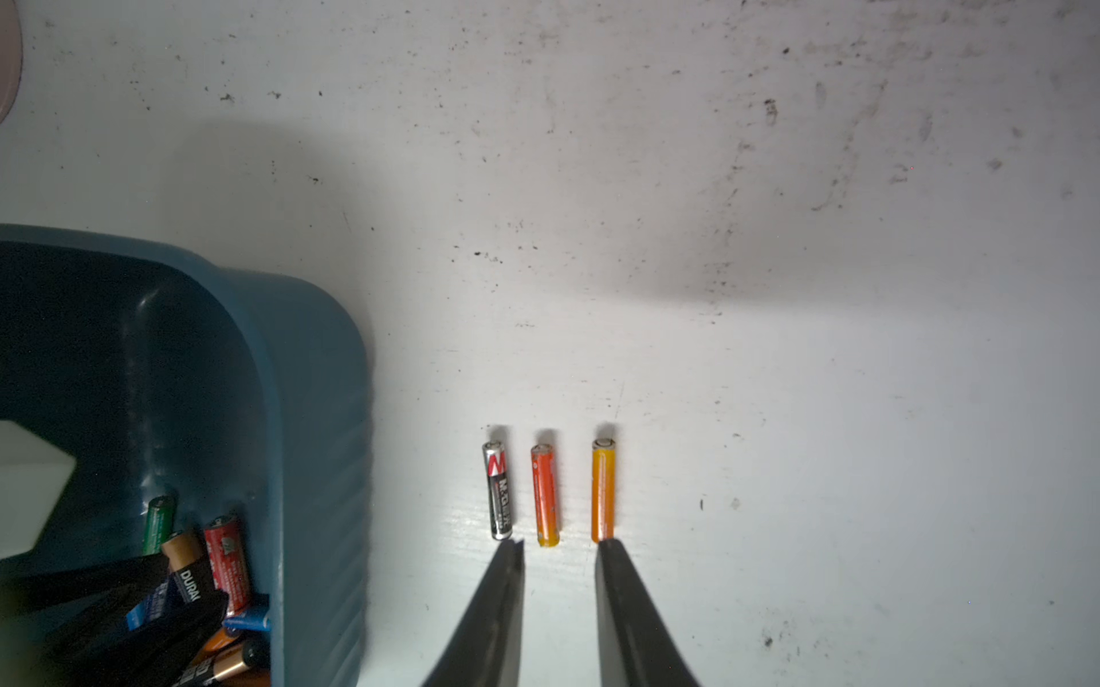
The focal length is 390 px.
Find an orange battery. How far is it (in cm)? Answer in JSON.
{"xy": [544, 451], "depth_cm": 17.1}
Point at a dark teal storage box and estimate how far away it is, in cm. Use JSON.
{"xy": [189, 370], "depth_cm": 20.4}
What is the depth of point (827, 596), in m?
0.168
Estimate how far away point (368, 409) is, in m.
0.191
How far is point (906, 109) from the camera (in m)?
0.142
